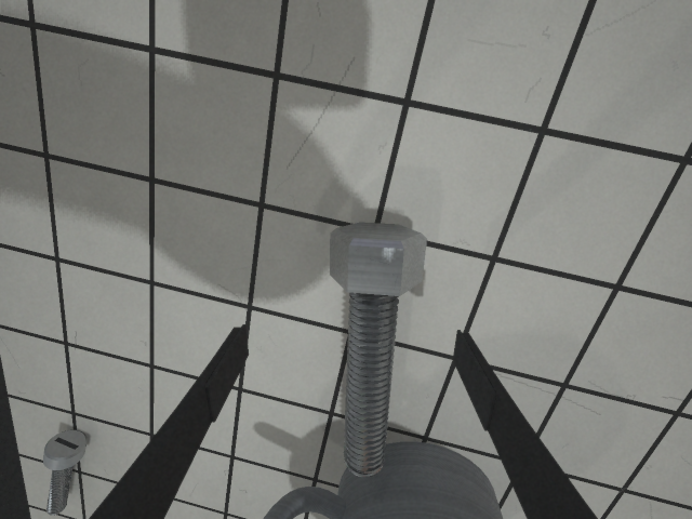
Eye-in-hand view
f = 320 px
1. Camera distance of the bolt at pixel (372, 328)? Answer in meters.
Close to 0.122 m.
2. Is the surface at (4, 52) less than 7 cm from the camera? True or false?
false
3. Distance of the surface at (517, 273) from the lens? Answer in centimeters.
Approximately 13.2 cm.
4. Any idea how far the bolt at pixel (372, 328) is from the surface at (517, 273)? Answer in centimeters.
It's about 6.5 cm.
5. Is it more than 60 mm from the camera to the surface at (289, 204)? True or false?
true
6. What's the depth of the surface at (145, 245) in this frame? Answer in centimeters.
Approximately 15.0 cm.
